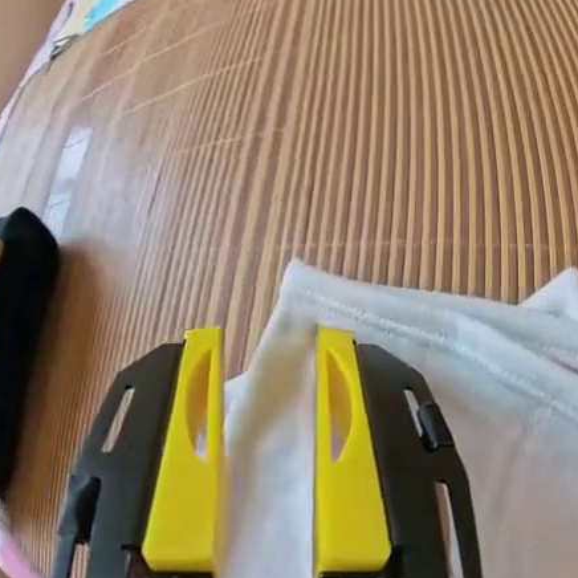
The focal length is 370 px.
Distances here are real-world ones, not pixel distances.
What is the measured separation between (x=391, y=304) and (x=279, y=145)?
14.8 cm

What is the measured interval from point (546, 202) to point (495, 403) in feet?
0.34

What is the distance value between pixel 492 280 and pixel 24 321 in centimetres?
40.9

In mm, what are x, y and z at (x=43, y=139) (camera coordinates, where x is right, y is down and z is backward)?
(-424, -279, -543)

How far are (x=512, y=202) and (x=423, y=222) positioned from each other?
4.8cm

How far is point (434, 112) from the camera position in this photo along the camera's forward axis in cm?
19.8

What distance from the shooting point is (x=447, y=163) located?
0.19 meters

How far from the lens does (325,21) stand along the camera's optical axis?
272 mm

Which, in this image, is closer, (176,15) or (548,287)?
(548,287)

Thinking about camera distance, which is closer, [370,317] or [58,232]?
[370,317]

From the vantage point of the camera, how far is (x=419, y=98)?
20.6cm

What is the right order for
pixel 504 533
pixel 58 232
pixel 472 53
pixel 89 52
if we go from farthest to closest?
1. pixel 89 52
2. pixel 58 232
3. pixel 472 53
4. pixel 504 533

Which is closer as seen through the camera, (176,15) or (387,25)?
(387,25)

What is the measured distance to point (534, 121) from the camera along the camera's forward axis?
17.1 cm

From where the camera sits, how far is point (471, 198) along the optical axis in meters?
0.18

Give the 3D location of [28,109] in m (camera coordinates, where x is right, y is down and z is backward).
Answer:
(-0.577, -0.435, -0.671)

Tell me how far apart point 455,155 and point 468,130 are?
0.02 m

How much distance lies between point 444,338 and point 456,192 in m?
0.08

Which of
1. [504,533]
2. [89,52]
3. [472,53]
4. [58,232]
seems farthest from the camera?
[89,52]

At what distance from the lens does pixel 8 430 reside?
305 mm

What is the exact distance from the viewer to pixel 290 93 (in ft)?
0.88

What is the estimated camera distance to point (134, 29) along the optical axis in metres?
0.51

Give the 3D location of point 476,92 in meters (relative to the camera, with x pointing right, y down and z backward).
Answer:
(0.111, -0.118, -0.191)
